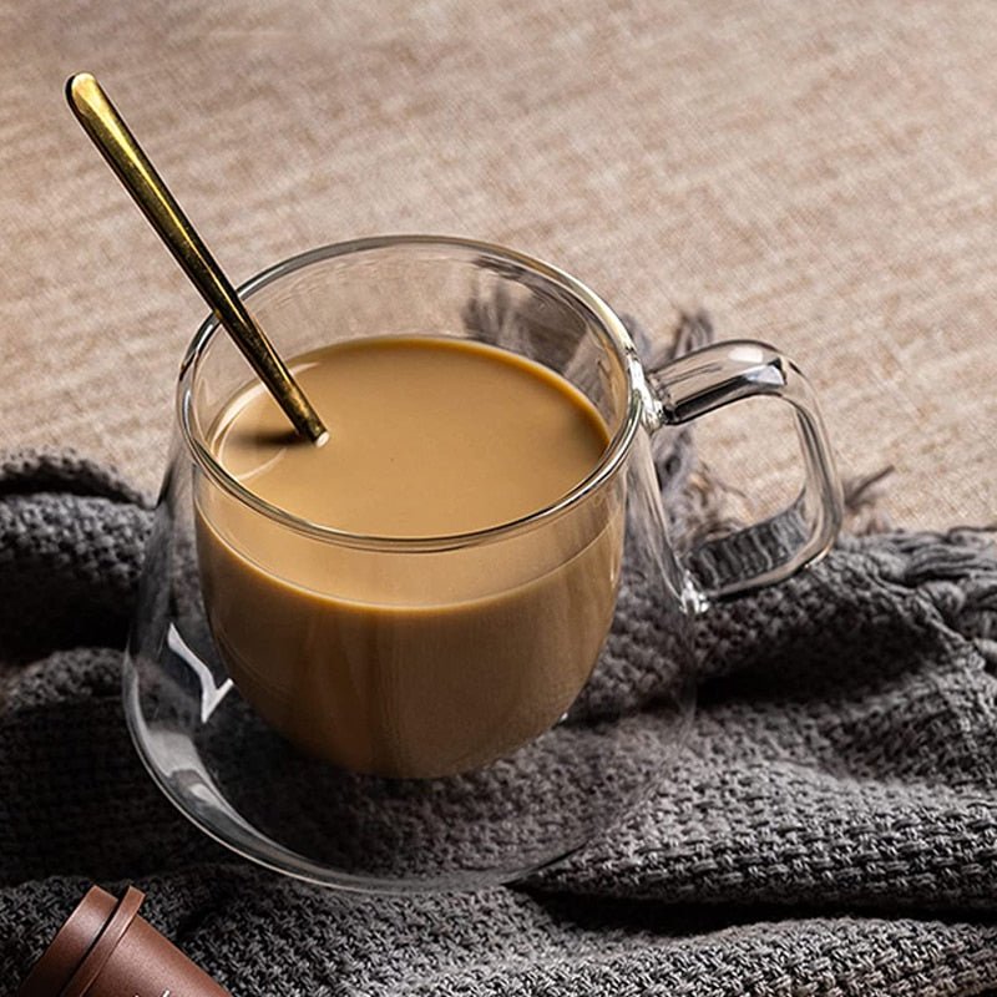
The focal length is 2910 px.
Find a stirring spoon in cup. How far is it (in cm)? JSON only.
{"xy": [188, 247], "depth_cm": 46.7}
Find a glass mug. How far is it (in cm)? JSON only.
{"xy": [419, 654], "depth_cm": 47.9}
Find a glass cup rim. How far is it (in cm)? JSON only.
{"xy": [428, 541], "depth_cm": 46.0}
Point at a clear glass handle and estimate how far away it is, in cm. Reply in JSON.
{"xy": [820, 481], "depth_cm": 52.9}
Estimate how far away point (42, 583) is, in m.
0.545
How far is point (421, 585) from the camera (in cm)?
46.8
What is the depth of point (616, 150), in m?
0.695
